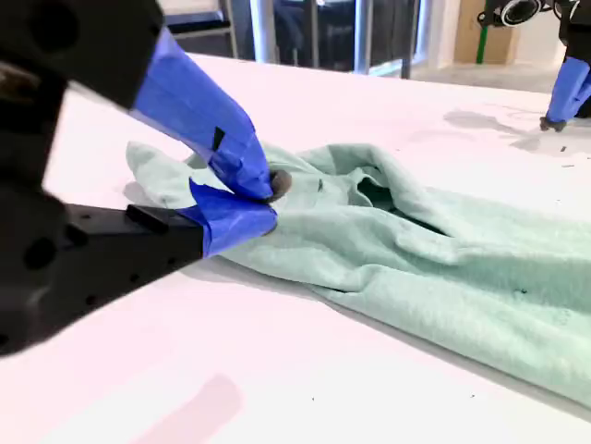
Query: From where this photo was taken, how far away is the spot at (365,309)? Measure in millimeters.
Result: 151
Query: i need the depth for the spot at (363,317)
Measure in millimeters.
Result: 153
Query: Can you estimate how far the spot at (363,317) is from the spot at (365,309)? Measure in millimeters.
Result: 4
